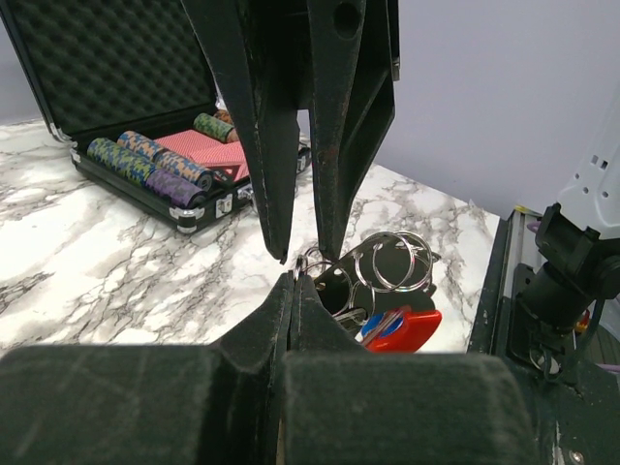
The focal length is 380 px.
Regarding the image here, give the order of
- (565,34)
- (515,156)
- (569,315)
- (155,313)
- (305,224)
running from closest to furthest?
(155,313) < (569,315) < (305,224) < (565,34) < (515,156)

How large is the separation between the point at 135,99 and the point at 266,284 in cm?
37.7

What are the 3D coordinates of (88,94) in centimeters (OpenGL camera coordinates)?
(-30.5, 19.4, -51.2)

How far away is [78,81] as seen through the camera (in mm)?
499

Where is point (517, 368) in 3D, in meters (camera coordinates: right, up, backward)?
(0.214, -0.137, -0.393)

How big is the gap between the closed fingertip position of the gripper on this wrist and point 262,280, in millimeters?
271

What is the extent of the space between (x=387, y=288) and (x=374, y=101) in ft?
0.263

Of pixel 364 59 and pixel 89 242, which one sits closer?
pixel 364 59

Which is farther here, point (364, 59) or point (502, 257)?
point (502, 257)

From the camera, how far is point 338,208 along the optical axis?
0.458ft

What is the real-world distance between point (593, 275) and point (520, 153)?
36.1 cm

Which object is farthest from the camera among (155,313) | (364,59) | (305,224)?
(305,224)

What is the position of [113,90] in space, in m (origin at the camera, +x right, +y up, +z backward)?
(-0.286, 0.211, -0.541)

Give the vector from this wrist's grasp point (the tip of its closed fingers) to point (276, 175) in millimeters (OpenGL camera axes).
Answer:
(-8, 43, 0)

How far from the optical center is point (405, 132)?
0.734m

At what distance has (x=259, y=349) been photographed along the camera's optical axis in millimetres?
78

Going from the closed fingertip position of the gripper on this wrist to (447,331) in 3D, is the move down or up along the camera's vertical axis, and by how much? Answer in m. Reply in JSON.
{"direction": "down", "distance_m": 0.085}

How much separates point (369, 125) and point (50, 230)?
39.2 cm

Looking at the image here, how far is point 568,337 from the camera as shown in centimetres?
43.4

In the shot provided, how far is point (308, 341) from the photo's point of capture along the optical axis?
0.274 feet

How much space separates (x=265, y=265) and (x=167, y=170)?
186 mm

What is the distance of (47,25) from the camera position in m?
0.461

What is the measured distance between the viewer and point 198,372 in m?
0.035

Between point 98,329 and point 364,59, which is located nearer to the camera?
point 364,59

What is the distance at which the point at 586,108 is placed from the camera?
0.593m

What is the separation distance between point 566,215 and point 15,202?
1.958 ft

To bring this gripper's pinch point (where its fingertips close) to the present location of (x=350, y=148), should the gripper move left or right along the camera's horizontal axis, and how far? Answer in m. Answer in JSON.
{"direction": "right", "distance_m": 0.021}
